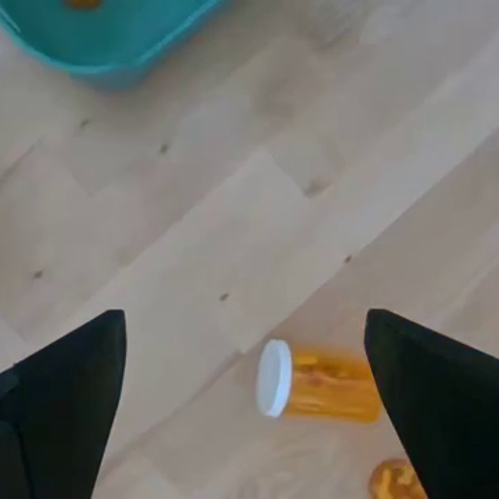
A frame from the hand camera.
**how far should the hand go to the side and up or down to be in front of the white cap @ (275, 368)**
right: 2.8 cm and down: 9.6 cm

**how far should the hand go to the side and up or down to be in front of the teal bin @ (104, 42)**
left: 7.4 cm and up: 8.4 cm

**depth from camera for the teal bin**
approximately 27.2 cm

